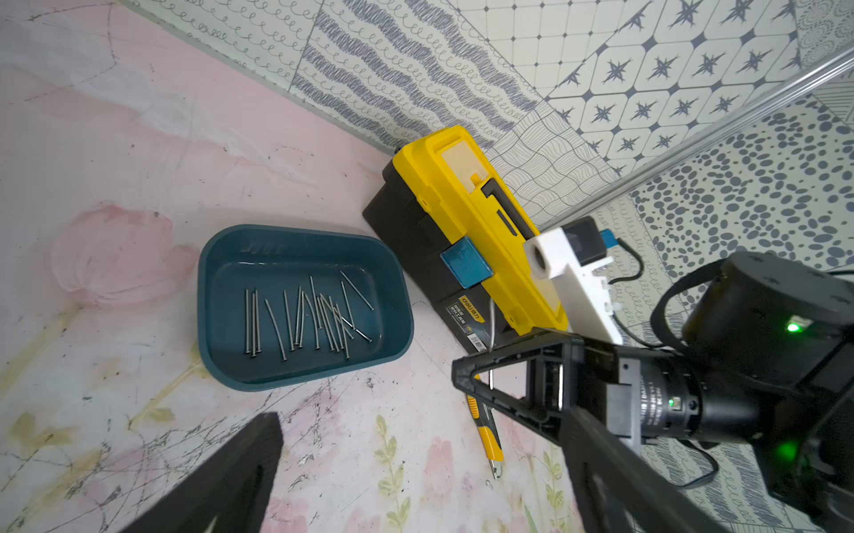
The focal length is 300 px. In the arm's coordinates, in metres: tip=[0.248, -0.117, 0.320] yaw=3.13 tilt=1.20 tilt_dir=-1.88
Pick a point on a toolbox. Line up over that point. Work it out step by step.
Toolbox: at (446, 215)
Going straight down, the gripper lands at: (235, 471)
Offset right in the image ≈ 0.146 m
Offset up in the image ≈ 0.278 m
Image right, in the arm's axes = (cos(yaw), sin(yaw)) = (cos(3.13), sin(3.13)) = (-1.000, 0.012)
Image up, in the arm's axes = (-sin(yaw), cos(yaw)) = (-0.012, -1.000)
Move = offset right · image right + offset up · image up = 0.146 · (-1.000, 0.012) + 0.278 · (-0.012, -1.000) = (-0.149, -0.276) m
New position = tip + move = (0.248, -0.117) + (-0.149, -0.276) = (0.099, -0.393) m
Distance to move = √((-0.149)² + (-0.276)²) = 0.314 m
Lined up before moving (within 0.02 m)? 0.314 ≥ 0.02, so no
